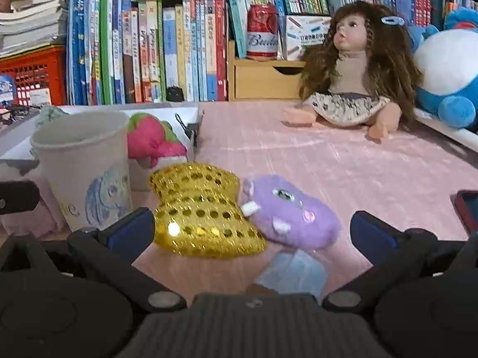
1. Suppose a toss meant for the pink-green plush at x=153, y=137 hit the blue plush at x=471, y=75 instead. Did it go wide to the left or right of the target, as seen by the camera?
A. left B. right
B.
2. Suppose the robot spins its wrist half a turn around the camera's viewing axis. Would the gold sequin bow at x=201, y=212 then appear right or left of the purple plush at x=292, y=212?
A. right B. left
A.
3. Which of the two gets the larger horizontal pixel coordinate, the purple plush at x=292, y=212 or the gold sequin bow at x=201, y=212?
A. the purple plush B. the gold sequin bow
A.
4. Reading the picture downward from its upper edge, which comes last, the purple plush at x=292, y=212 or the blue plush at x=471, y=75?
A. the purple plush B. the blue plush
A.
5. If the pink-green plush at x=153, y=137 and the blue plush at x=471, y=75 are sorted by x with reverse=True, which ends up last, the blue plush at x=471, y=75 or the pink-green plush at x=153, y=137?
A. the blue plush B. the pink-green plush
B.
